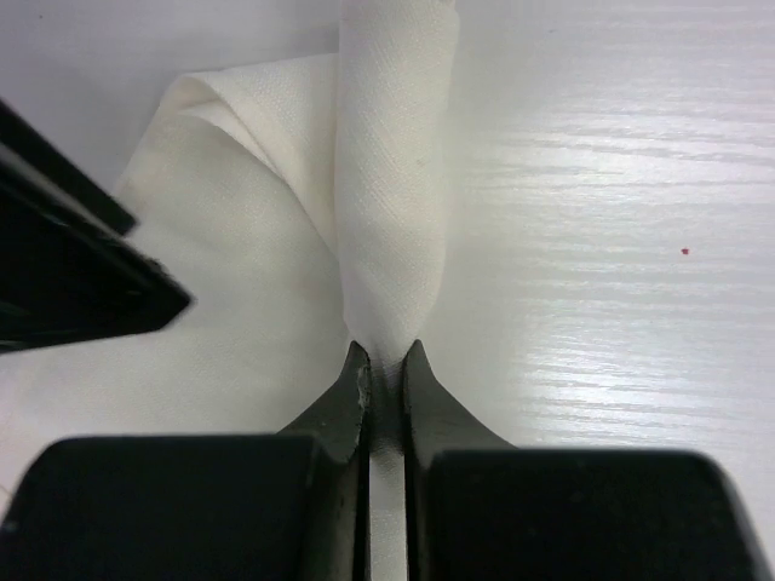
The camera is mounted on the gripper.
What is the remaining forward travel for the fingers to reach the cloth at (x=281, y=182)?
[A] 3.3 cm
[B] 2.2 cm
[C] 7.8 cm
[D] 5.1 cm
D
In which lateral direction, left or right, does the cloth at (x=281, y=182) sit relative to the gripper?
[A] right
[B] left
B
